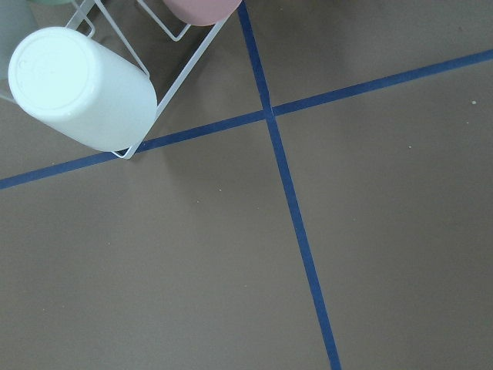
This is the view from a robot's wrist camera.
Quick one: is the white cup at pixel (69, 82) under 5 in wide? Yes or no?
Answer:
Yes.
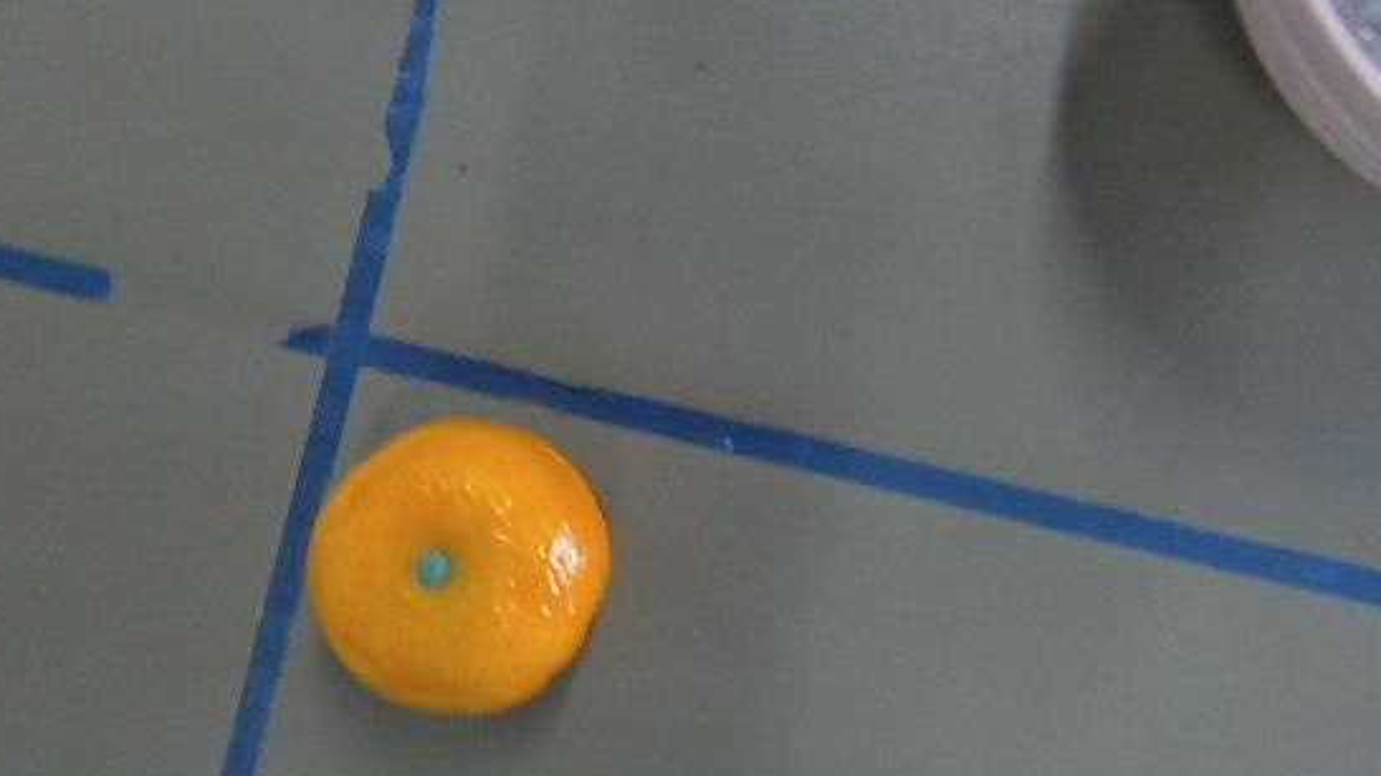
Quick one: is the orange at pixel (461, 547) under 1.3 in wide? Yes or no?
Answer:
No.
